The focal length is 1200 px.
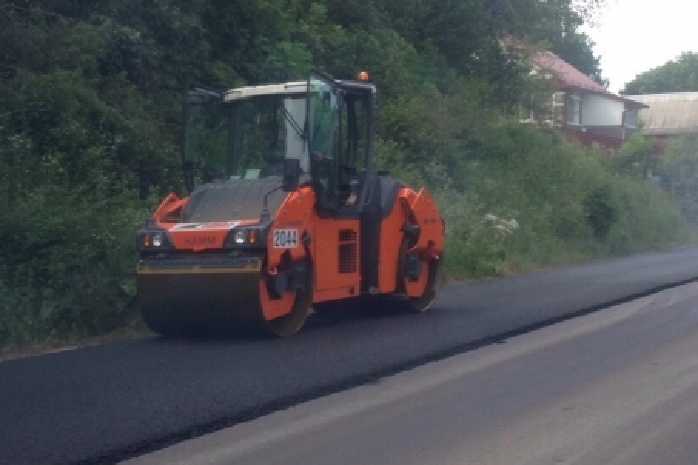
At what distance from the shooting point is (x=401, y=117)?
2868 cm

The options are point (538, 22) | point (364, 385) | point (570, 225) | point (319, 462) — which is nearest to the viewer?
point (319, 462)

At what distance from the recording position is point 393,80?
97.4 feet

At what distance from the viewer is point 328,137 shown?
45.3ft

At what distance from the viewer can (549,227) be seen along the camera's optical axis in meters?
29.6

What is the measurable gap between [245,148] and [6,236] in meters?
2.97

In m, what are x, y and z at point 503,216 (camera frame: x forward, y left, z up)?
(28.11, -3.62, 0.38)

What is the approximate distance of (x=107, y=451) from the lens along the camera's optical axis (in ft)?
25.4

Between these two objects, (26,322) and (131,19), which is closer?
(26,322)

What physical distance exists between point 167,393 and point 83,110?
961cm

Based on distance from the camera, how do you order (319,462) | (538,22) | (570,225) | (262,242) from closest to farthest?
(319,462), (262,242), (570,225), (538,22)

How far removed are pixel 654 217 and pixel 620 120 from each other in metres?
27.9

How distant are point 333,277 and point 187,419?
527 cm

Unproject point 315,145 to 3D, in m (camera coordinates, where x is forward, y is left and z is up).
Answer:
(13.65, 0.39, 0.99)

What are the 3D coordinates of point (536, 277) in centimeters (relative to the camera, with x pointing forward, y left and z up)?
(2221, -349, -84)

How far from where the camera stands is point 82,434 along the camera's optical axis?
324 inches

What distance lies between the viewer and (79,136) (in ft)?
58.2

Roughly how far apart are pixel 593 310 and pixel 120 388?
7.94 m

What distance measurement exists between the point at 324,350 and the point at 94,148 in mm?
7086

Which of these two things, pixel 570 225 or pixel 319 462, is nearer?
pixel 319 462

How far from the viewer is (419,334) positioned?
13.4 metres

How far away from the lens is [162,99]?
836 inches

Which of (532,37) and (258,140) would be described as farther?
(532,37)
